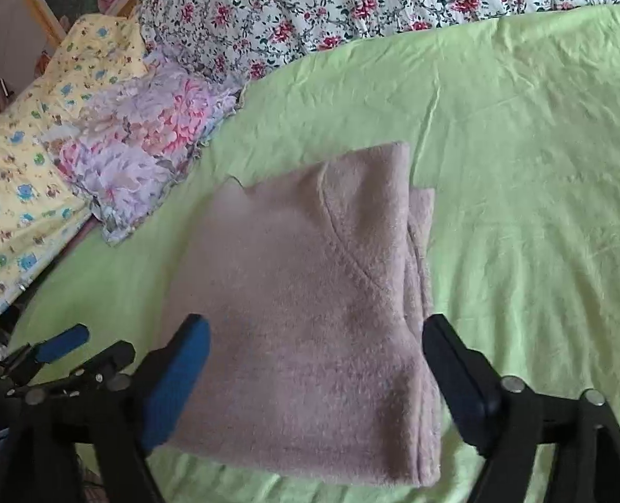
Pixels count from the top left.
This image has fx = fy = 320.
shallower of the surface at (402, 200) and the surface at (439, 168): surface at (402, 200)
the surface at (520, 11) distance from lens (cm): 29.8
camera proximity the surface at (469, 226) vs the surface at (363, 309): surface at (363, 309)
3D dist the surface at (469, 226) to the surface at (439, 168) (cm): 7.4
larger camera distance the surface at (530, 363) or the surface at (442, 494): surface at (530, 363)
